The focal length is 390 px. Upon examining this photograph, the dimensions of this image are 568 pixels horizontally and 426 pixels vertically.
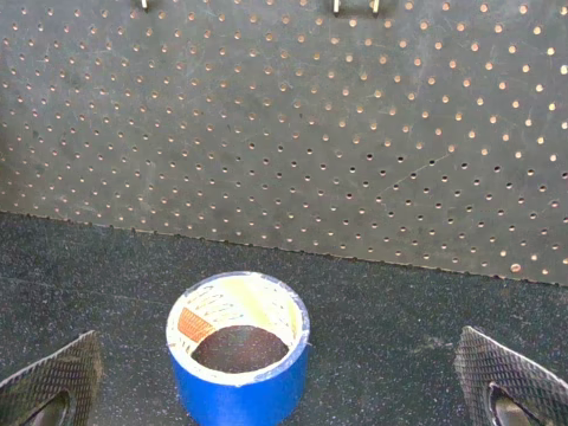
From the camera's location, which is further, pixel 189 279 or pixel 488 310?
pixel 189 279

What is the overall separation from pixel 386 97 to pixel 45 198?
381mm

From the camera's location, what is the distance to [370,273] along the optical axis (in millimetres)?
348

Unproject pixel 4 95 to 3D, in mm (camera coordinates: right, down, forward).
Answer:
(-280, -118, 383)

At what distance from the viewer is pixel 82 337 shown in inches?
3.39

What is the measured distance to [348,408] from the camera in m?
0.233

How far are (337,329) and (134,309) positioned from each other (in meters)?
0.163

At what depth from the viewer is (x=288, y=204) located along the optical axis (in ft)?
1.195

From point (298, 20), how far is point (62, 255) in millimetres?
302

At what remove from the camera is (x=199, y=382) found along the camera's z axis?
0.198m

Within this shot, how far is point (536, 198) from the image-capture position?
308 mm

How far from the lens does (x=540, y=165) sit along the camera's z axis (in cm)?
29.8

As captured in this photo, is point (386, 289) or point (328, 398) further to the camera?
point (386, 289)

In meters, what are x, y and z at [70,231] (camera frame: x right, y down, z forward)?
(-0.226, 0.019, 0.405)

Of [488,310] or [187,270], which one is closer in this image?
[488,310]

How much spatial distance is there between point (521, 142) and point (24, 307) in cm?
41.4

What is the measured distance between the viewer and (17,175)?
0.431m
